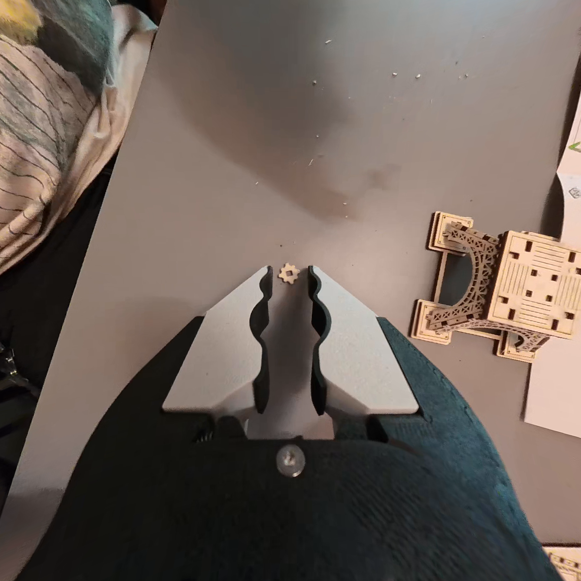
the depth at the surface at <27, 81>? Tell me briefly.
Estimated at 5.5 inches.
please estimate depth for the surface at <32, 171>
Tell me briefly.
Roughly 6.2 inches from the viewpoint.
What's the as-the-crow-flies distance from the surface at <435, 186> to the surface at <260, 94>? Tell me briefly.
Straight line: 5.1 inches.
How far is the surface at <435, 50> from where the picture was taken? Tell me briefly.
I'd say 6.5 inches.
